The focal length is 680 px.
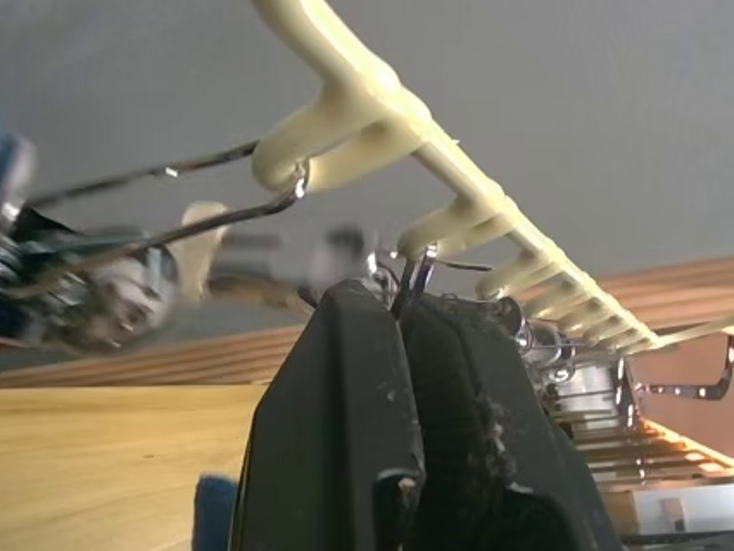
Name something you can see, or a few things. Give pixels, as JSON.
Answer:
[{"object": "metal clips", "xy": [406, 272]}]

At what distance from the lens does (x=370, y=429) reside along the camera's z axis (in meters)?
0.065

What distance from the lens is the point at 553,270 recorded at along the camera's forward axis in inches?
7.12

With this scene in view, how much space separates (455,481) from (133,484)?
0.353 meters

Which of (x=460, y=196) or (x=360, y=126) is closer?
(x=360, y=126)

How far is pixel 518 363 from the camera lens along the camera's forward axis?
76 mm

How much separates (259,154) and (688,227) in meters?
0.453

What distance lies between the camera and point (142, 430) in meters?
0.398

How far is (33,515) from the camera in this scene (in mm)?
313

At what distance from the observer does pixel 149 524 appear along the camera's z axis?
1.233ft

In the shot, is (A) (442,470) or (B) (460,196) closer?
(A) (442,470)

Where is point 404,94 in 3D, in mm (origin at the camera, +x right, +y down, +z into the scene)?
(5, -25, 95)

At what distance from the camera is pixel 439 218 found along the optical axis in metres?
0.138

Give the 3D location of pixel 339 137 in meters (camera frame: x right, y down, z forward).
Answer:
(-0.004, -0.019, 0.095)

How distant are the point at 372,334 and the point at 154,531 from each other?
350 millimetres

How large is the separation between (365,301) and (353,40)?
1.30 inches

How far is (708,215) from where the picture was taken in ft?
1.574
